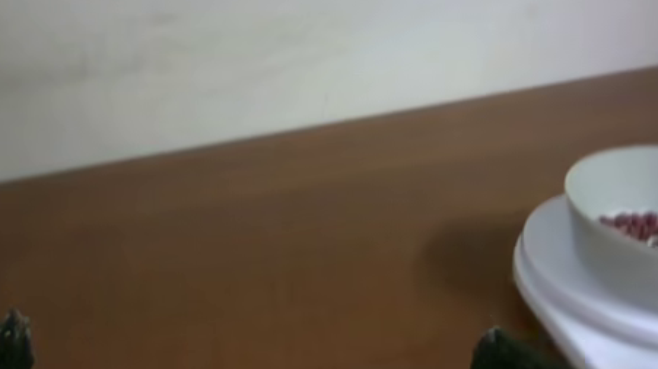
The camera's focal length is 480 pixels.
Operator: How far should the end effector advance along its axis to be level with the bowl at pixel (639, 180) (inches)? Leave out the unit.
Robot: 8.4
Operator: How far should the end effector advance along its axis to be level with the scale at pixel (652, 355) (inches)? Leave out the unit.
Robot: 4.4
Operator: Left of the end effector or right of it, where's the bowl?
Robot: right
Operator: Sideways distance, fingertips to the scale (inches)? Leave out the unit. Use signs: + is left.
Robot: -8.2
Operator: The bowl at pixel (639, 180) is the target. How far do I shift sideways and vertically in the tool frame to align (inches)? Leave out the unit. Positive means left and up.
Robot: -10.1, -2.5
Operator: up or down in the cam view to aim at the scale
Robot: down
